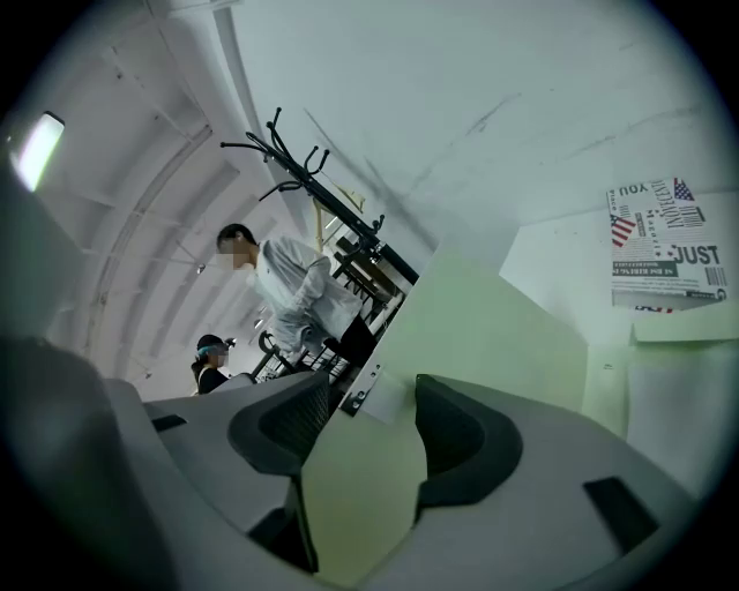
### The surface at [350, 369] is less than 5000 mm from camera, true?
Yes

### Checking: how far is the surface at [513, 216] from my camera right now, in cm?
39.1

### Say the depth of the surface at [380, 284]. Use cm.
263.0

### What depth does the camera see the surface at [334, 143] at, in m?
0.635

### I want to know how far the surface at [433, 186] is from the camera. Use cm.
52.1

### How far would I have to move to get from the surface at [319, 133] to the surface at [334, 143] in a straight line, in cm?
10.2

